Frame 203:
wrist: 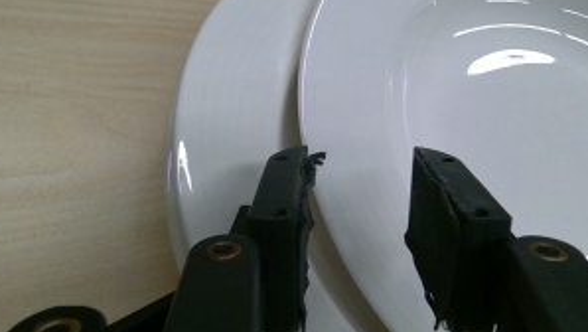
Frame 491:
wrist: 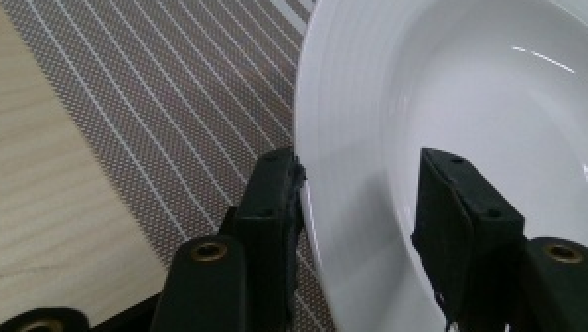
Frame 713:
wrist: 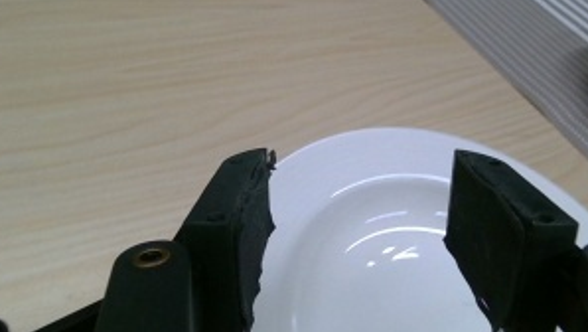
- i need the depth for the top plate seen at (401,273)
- about 0.216 m
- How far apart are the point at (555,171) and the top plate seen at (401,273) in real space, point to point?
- about 0.165 m
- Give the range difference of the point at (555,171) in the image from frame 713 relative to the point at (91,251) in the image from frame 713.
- about 0.084 m
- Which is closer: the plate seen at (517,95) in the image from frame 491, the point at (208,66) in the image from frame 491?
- the plate seen at (517,95) in the image from frame 491
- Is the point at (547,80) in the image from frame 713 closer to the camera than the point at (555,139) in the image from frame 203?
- no
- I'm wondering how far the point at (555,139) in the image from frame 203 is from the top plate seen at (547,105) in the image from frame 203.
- about 0.016 m
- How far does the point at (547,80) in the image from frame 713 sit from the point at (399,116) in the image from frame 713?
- about 0.169 m
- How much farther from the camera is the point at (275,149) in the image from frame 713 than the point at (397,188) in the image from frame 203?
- 0.148 m
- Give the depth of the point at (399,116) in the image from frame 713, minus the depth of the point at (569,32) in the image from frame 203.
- 0.122 m
